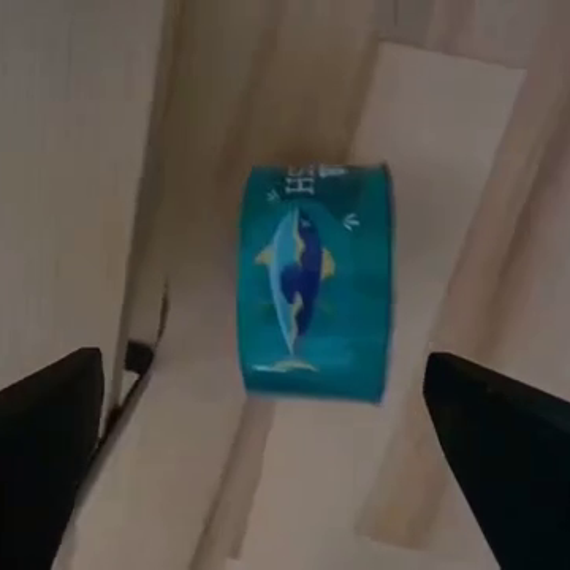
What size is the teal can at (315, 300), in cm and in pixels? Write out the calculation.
Actual span ~ 5.4 cm
Edges: (315, 165), (315, 396)
Span in the image = 396 - 165 = 231 px
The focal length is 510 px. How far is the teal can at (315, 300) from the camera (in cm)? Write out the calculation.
Depth = focal length * actual span / span in the image = 510 * 5.4 / 231 = 11.9 cm
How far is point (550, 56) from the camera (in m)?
0.145
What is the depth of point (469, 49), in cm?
14.7
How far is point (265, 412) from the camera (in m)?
0.196
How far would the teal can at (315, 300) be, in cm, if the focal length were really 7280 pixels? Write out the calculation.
Depth = focal length * actual span / span in the image = 7280 * 5.4 / 231 = 170.2 cm
